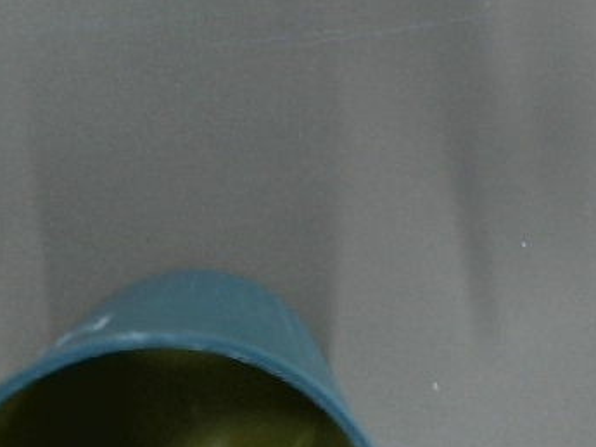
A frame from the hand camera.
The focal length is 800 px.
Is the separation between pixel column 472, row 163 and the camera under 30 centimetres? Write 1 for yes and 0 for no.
1
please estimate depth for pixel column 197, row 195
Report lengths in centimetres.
22.2
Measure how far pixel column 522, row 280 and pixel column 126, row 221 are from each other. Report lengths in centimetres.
11.3
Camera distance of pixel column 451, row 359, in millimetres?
230
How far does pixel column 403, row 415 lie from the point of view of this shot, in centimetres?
23.1
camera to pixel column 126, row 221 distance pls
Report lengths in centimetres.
22.2
